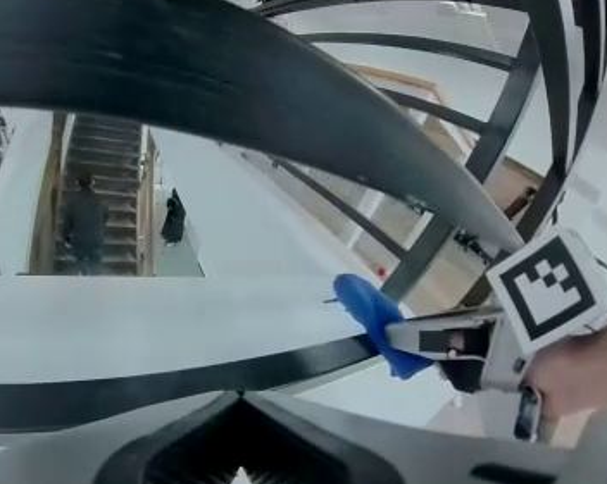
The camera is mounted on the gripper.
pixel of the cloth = [376, 316]
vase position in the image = Vase not visible
